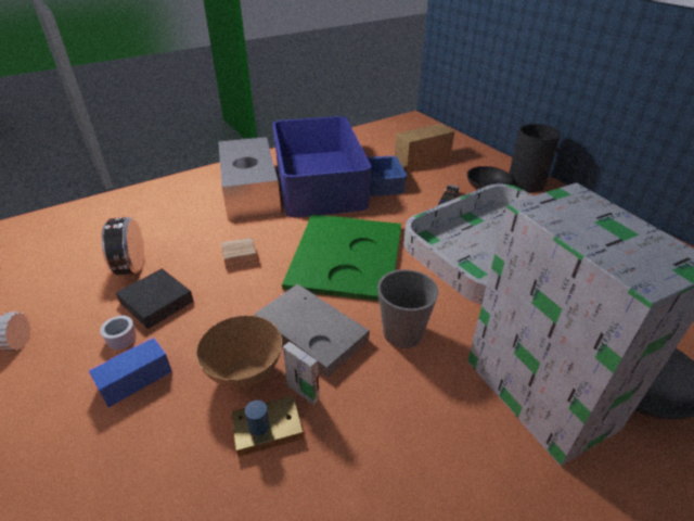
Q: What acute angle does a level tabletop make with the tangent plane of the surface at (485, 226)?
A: 0°
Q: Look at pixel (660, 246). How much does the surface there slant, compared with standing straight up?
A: 90°
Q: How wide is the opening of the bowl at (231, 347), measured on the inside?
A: 9.5cm
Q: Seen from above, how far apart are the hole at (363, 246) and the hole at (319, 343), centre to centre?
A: 22.2cm
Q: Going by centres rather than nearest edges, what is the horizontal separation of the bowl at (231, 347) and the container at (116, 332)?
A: 18.0cm
